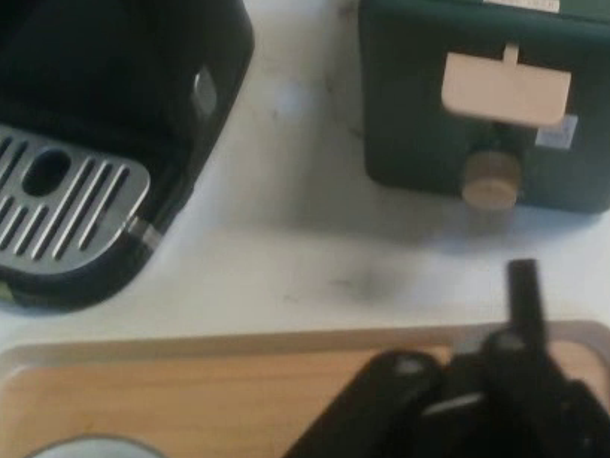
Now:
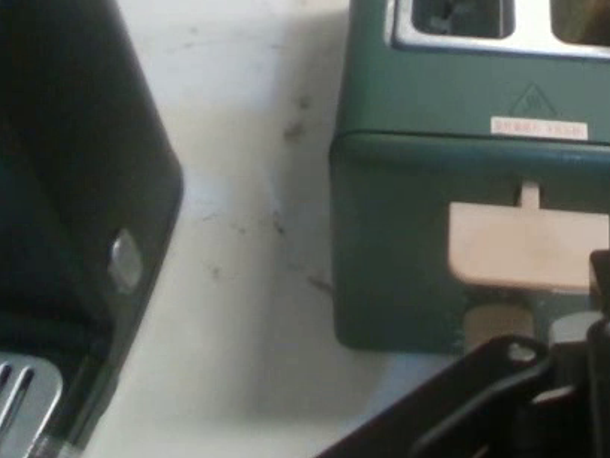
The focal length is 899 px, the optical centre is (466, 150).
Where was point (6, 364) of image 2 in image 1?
[107, 163]
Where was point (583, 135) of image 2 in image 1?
[556, 8]
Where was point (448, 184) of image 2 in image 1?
[448, 39]
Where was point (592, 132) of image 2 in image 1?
[563, 6]
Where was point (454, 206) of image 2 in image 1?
[450, 55]
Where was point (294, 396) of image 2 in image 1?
[328, 214]
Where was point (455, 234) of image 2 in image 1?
[449, 76]
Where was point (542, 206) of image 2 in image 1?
[519, 62]
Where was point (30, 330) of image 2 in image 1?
[128, 140]
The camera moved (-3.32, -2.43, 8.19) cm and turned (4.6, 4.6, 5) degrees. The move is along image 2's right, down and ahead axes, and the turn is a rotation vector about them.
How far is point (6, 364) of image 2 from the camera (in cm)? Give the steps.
Match in image 1: (107, 163)
Lens distortion: too large to triangulate
Depth ≈ 35.2 cm
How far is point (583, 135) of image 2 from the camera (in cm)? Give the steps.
Match in image 1: (556, 8)
Lens distortion: small
With the camera's turn undone = (556, 8) rotated by (-4.6, -4.6, -5) degrees = (474, 78)
Parallax in x = 474 - 583 = -109 px
Pixels from centre = 474 - 466 = 8 px
Depth = (focal length × move right - pixels from centre × move ahead) / parallax = (899 × (-3.32) - 8 × 8.19) / (-109) = (-2984.68 - 65.52) / (-109) = -3050.2 / (-109) = 28.0 cm
